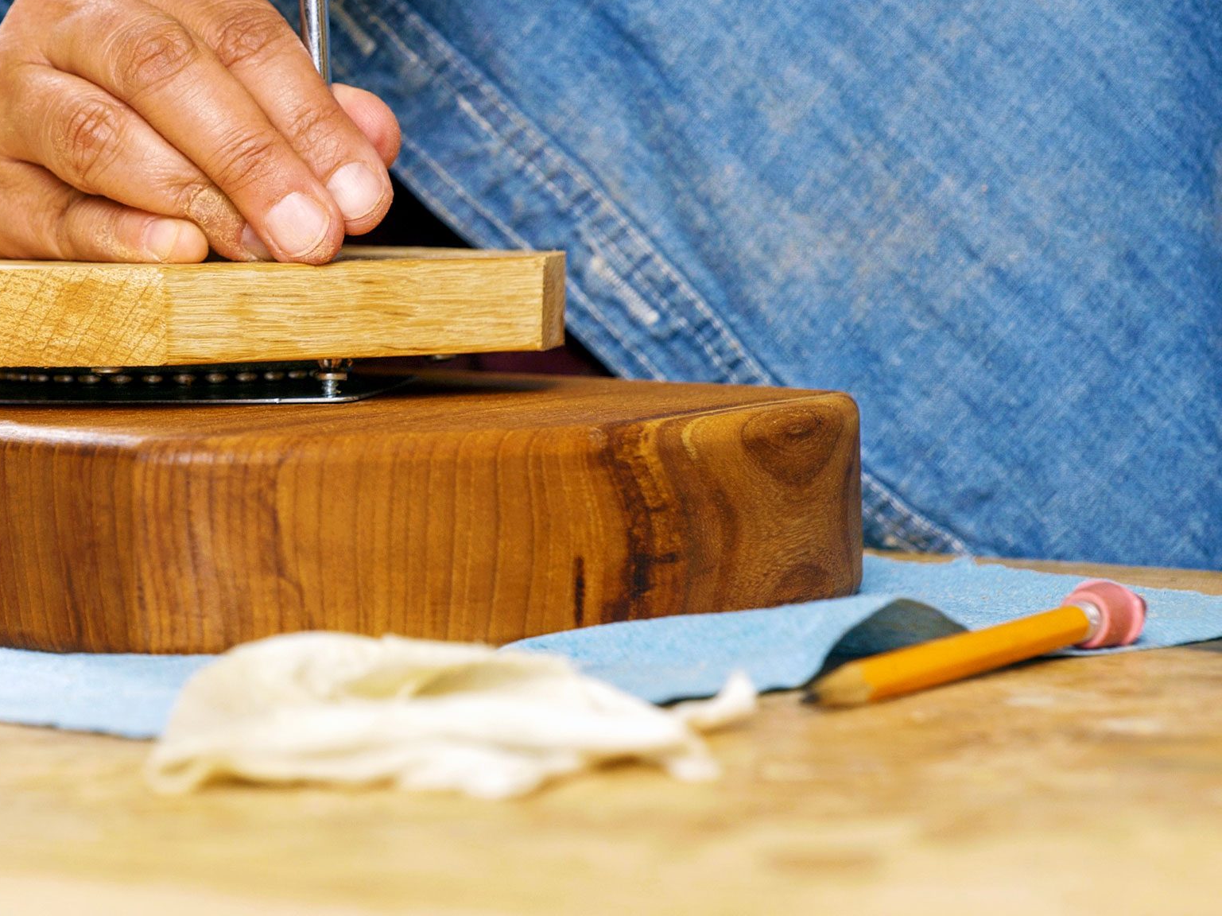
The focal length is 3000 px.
Prompt: How far away from the viewer does the yellow pencil sit? Measure in inches. Round it. Just the number.
Response: 32

